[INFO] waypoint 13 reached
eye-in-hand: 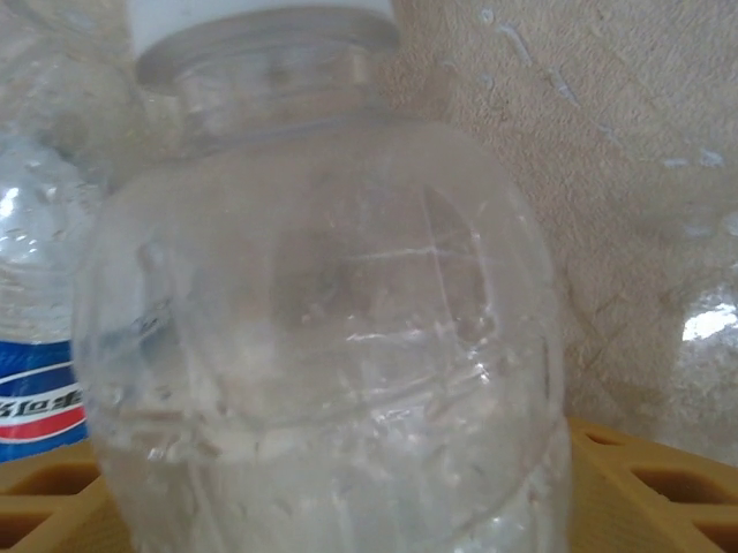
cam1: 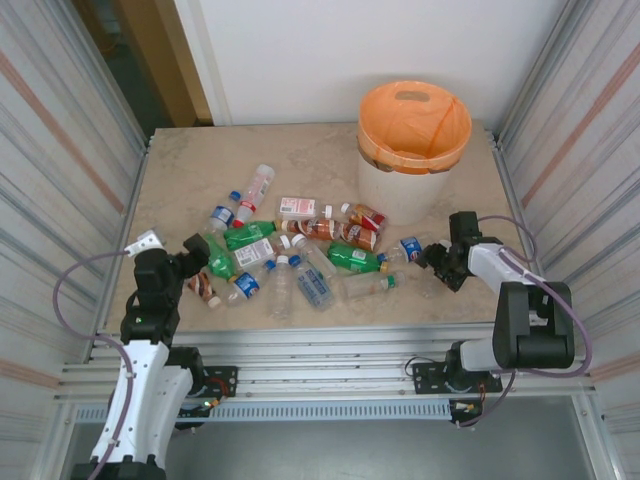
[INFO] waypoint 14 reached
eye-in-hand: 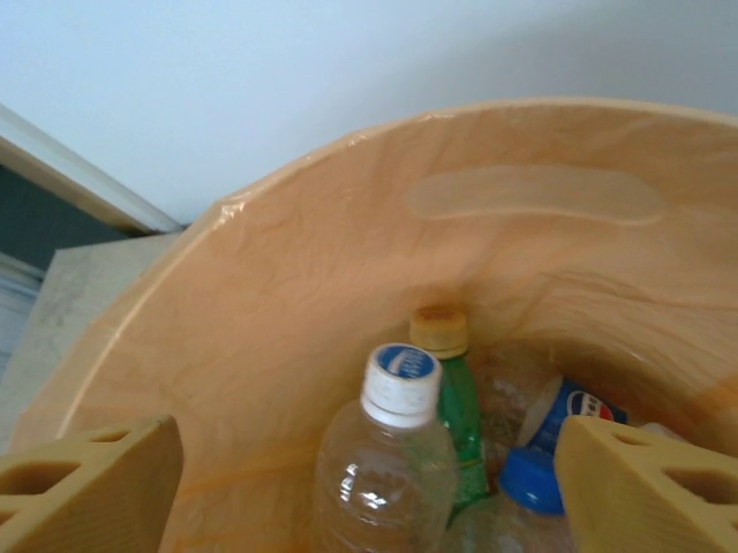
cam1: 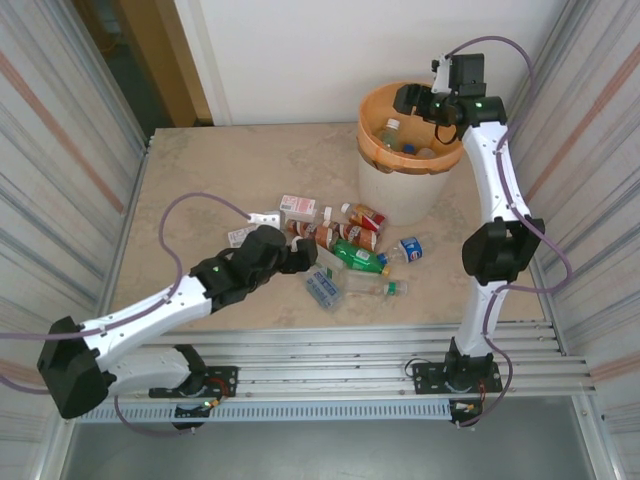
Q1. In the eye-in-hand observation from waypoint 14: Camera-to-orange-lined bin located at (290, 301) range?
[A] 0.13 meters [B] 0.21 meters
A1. [B]

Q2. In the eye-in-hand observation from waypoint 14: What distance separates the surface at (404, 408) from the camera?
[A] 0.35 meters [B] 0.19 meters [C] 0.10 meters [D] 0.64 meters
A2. [B]

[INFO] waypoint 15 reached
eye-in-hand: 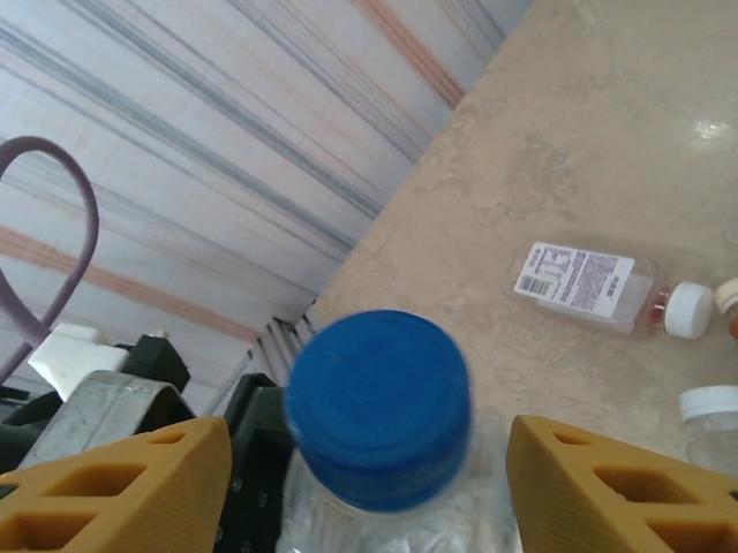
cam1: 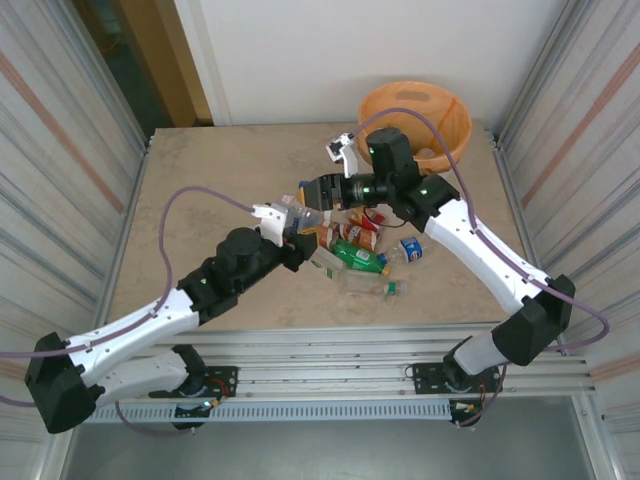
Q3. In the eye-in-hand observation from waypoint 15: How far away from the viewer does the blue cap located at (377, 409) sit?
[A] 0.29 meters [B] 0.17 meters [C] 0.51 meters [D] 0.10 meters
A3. [D]

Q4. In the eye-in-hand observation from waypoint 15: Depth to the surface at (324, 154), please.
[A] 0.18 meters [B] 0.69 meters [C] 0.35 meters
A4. [B]

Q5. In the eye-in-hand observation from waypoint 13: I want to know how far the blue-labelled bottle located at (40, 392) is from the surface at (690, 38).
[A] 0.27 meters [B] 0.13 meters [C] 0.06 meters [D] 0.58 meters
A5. [B]

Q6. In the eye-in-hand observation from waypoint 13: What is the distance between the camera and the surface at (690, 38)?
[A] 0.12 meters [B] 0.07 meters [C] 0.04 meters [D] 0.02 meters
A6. [B]

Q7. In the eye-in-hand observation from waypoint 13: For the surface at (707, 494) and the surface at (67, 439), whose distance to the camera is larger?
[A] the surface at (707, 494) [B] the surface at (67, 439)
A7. [B]

